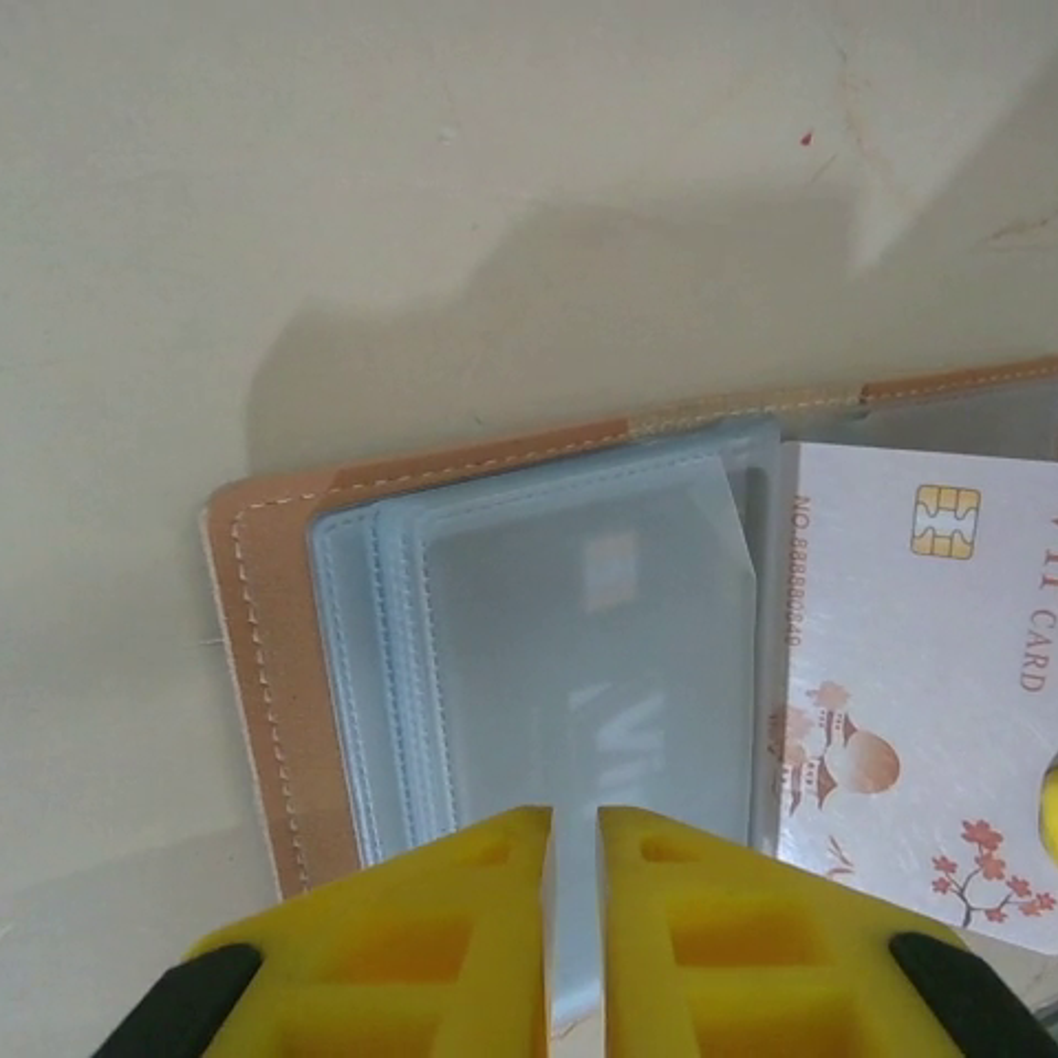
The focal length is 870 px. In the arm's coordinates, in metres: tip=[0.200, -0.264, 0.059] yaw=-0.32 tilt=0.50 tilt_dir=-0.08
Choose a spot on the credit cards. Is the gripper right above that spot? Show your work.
Credit cards: at (957, 662)
Where the gripper would land: (460, 704)
Offset right in the picture ≈ 0.074 m
Offset up in the picture ≈ -0.002 m
Picture right, in the arm's axes = (cos(yaw), sin(yaw)) = (cos(-0.32), sin(-0.32)) = (0.949, -0.315)
Picture up, in the arm's axes = (-sin(yaw), cos(yaw)) = (0.315, 0.949)
Move = offset right × picture right + offset up × picture up = 0.074 × (0.949, -0.315) + (-0.002) × (0.315, 0.949) = (0.070, -0.025) m
New position = tip + move = (0.200, -0.264) + (0.070, -0.025) = (0.270, -0.289) m
Length of the move = √(0.070² + (-0.025)²) = 0.074 m
Lined up (within 0.02 m)? 0.074 ≥ 0.02, so no
